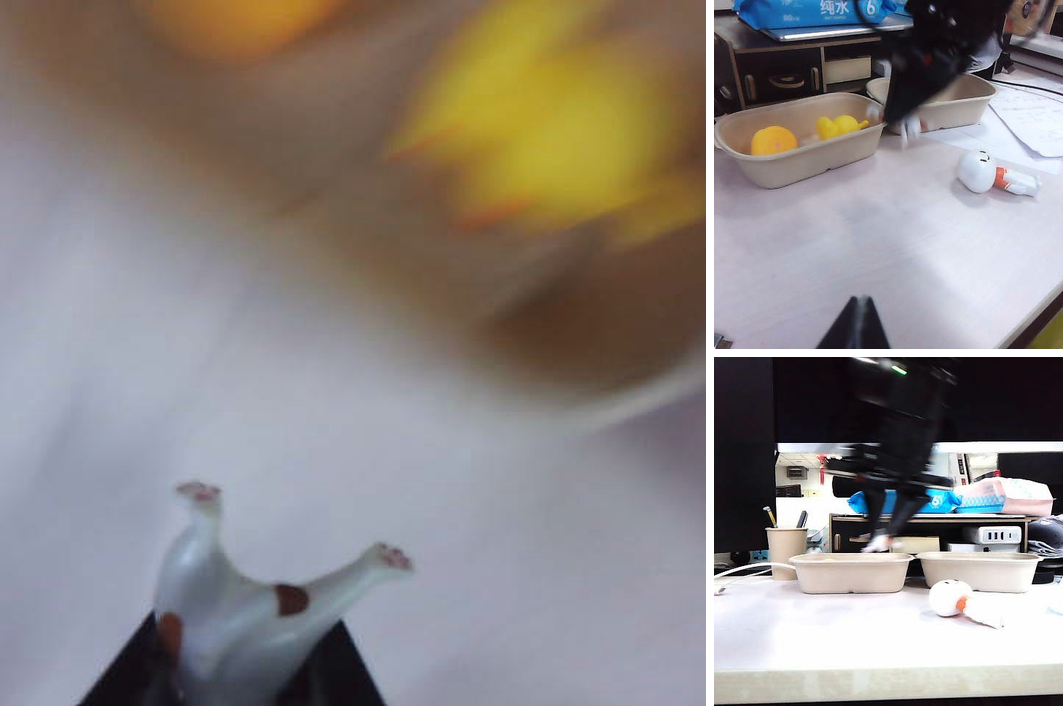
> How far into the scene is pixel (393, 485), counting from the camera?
About 182 mm
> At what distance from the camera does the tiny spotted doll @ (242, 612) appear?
About 93 mm
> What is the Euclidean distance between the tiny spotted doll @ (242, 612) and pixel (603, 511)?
About 121 mm
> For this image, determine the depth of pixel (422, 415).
About 181 mm
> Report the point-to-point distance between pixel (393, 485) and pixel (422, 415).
About 21 mm
